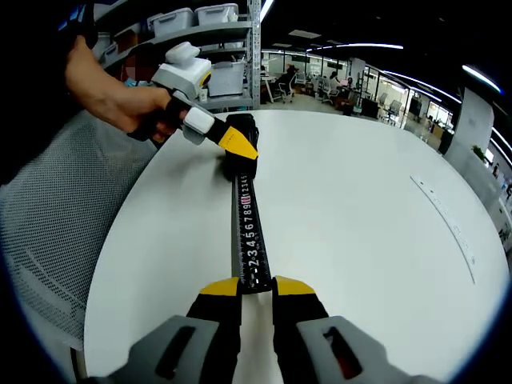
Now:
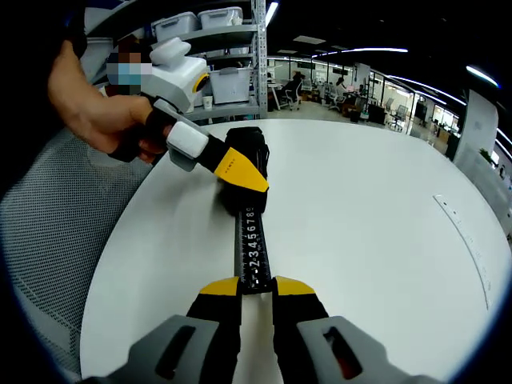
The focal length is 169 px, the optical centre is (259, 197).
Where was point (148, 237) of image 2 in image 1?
[158, 203]
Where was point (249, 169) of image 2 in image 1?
[243, 141]
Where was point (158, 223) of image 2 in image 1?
[166, 192]
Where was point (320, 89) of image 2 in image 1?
[314, 82]
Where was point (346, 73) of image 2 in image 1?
[341, 67]
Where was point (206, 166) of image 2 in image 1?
[212, 140]
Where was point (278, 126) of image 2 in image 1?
[271, 116]
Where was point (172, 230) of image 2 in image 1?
[179, 196]
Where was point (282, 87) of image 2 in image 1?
[275, 80]
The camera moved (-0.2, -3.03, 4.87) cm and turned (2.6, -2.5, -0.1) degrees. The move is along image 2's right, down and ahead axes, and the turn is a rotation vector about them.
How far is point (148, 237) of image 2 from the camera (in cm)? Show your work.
Same point in image 1: (158, 203)
Lens distortion: too large to triangulate
Estimated depth: about 16.9 cm
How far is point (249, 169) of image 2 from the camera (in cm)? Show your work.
Same point in image 1: (243, 141)
Lens distortion: small
Corrected for the turn = (243, 141) rotated by (-2.6, 2.5, 0.1) degrees = (251, 150)
Disparity in y = 150 - 169 = -19 px
Pixels from centre = 150 - 197 = -47 px
Depth = (focal length * move down - pixels from centre * move ahead) / disparity = (169 * (-3.03) - (-47) * 4.87) / (-19) = (-512.07 - (-228.89)) / (-19) = -283.18 / (-19) = 14.9 cm
